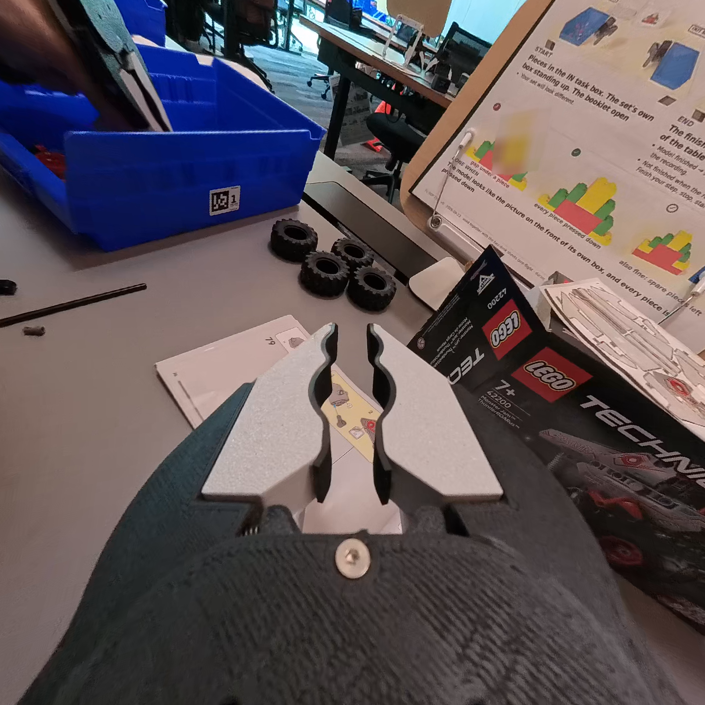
**Tell me the distance between the camera and pixel x=332, y=35.**
~1.508 m

**Which one is more distant from the lens: pixel x=285, y=373 or pixel x=561, y=139?**
Pixel x=561, y=139

**How far is pixel x=540, y=47 from where the picture was taken?**
~0.263 m

**Give the depth of pixel x=495, y=222 relative to the camera.**
~0.287 m

**Estimate how far from the lens pixel x=487, y=132 is.**
~0.287 m

**Give me the depth of pixel x=84, y=42.**
~0.237 m

**How far from pixel x=561, y=139 is pixel x=495, y=222?**
~0.082 m

